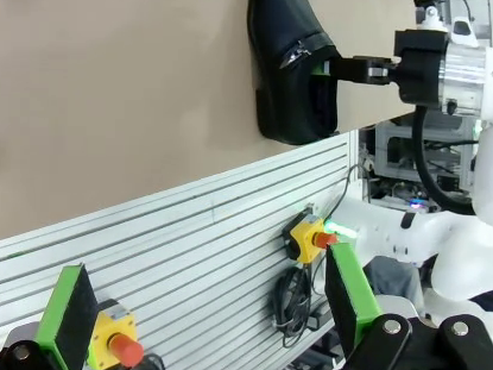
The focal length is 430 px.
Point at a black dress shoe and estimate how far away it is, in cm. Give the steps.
Location: (297, 112)
Endpoints: (253, 48), (329, 39)
Apparent span = sqrt((329 - 253)^2 + (48 - 39)^2) = 77 px
True span ≈ 9.8 cm
Distance = focal length * true span / apparent span = 430 * 9.8 / 77 = 54.7 cm
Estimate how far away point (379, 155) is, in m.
2.75
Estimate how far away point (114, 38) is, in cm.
41.8
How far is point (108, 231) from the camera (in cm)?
60.4
